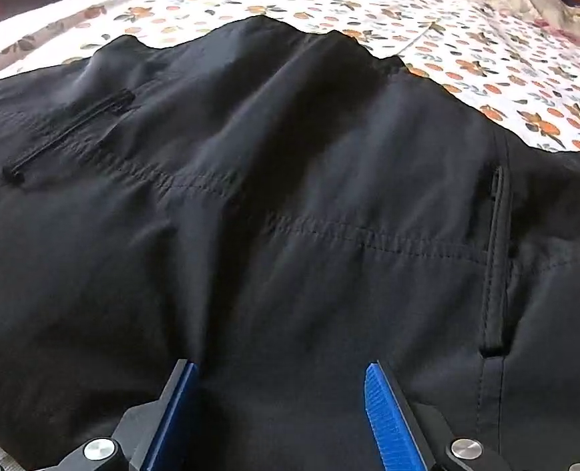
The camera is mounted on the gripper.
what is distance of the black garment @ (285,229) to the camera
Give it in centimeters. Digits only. 15.2
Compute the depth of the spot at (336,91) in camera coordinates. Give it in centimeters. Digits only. 22.4
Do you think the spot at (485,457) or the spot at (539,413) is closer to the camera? spot at (485,457)
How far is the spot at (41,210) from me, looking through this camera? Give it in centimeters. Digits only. 14.2
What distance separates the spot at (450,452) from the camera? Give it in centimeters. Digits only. 6.9
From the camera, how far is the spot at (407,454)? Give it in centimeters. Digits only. 7.4
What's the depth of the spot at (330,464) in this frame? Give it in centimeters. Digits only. 10.0
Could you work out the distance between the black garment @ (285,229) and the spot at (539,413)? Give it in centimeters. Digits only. 11.1
